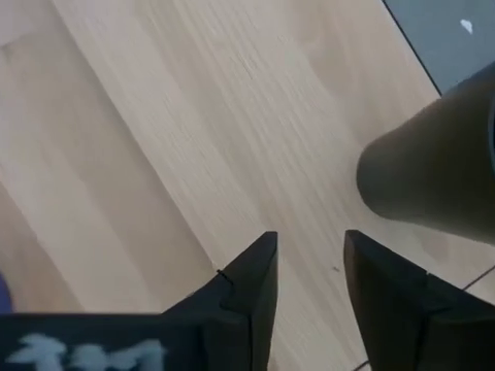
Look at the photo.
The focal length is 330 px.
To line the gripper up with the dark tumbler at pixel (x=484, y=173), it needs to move 51 mm to the right.
